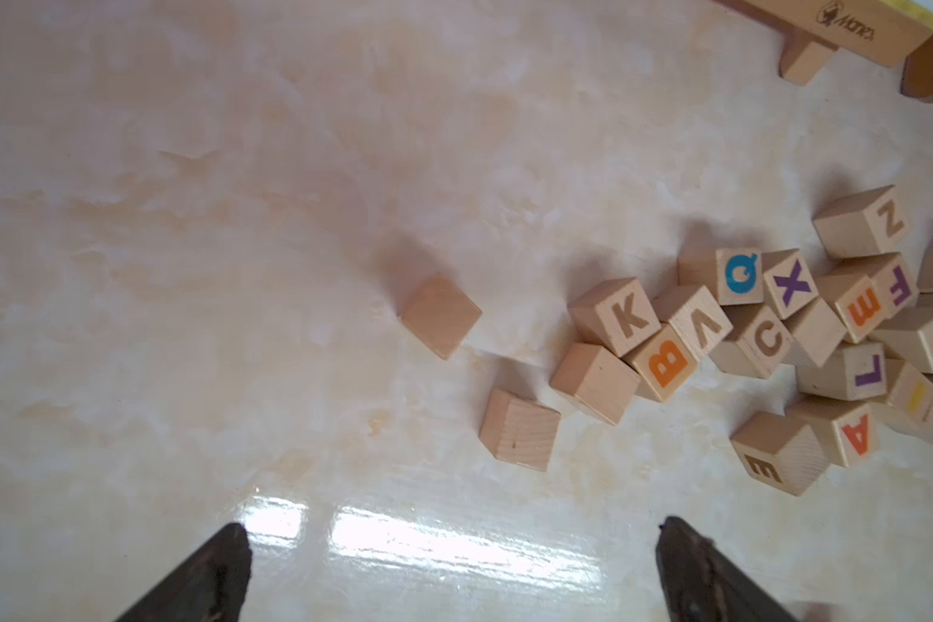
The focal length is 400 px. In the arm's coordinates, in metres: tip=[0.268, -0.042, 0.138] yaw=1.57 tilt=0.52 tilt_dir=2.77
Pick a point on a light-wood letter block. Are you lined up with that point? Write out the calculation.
Light-wood letter block: pixel (612, 311)
Spot straight below the gripper: (401, 414)
Offset right in the image ≈ 0.107 m
Offset up in the image ≈ 0.052 m
Image right, in the arm's axes = (cos(yaw), sin(yaw)) = (cos(1.57), sin(1.57)) = (0.001, 1.000)
Image up, in the arm's axes = (-sin(yaw), cos(yaw)) = (-1.000, 0.001)
Move = offset right · image right + offset up · image up = 0.107 · (0.001, 1.000) + 0.052 · (-1.000, 0.001) = (-0.052, 0.107) m
New position = tip + move = (0.268, -0.042) + (-0.052, 0.107) = (0.216, 0.065) m
Distance to move = √((-0.052)² + 0.107²) = 0.119 m
Lined up (within 0.02 m)? 0.119 ≥ 0.02, so no
